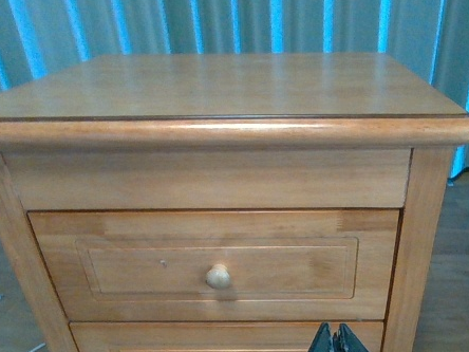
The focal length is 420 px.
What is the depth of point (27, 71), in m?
1.303
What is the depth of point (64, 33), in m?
1.263
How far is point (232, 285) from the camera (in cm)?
46.6
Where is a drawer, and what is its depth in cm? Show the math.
Pixel: (317, 265)
Edges: (48, 268), (391, 265)
Size in pixels = sqrt((391 - 48)**2 + (268 - 265)**2) = 343 px
Actual size ~ 37.3 cm
Depth = focal length * actual size / size in pixels = 420 * 37.3 / 343 = 45.7 cm
